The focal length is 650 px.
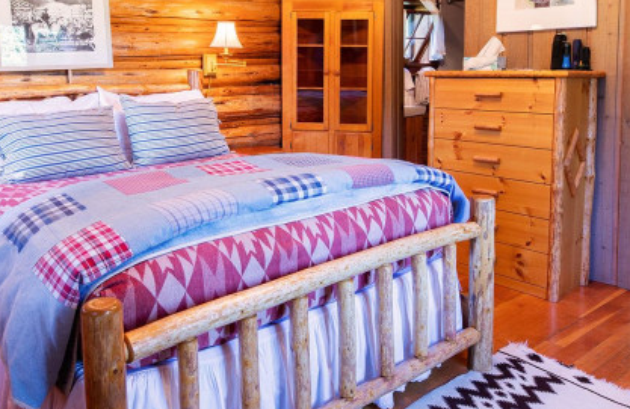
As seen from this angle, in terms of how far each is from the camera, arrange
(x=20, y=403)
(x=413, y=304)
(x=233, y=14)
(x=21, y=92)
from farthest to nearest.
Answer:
1. (x=233, y=14)
2. (x=21, y=92)
3. (x=413, y=304)
4. (x=20, y=403)

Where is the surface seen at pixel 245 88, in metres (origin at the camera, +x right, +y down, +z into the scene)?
(-0.53, -0.88, 4.91)

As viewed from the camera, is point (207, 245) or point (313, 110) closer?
point (207, 245)

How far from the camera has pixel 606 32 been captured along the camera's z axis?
12.0 ft

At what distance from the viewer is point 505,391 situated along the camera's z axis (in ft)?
8.23

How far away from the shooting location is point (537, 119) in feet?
11.2

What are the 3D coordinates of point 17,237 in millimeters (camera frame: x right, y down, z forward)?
(-898, 100, 1928)

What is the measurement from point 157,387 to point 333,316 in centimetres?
66

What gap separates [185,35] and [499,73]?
2.12 metres

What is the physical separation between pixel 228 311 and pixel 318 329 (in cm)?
51

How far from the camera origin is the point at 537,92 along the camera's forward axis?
339cm

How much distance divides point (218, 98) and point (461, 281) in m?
2.17

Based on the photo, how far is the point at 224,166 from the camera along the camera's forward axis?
2.67 metres

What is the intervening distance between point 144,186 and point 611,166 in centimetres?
267

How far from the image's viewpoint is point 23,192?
8.67ft

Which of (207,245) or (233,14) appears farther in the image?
(233,14)

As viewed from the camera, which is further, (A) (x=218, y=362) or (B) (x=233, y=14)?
(B) (x=233, y=14)

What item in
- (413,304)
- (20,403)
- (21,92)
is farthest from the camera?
(21,92)

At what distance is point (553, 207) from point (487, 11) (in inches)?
56.9

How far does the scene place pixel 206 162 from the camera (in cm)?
297

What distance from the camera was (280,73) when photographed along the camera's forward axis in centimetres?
514

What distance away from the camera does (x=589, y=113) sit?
12.0 feet

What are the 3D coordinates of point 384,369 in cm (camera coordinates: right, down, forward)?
(23, 55, 221)
